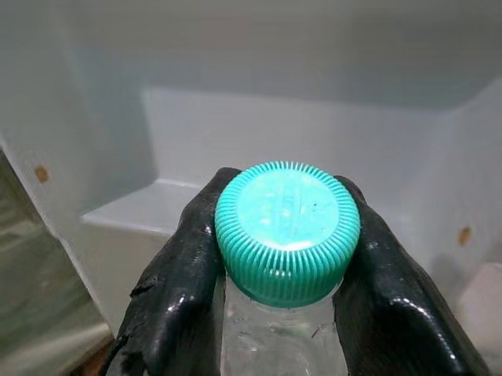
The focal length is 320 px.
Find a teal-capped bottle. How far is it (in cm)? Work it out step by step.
Pixel: (286, 218)
Endpoints: (226, 268), (345, 268)
Size in pixels = 345 − 226 = 119 px
Physical size ≈ 2.5 cm
Distance from the camera = focal length × physical size ÷ size in pixels = 320 × 2.5 ÷ 119 = 6.7 cm
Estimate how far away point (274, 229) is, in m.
0.067
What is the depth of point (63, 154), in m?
0.276
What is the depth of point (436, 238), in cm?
23.0
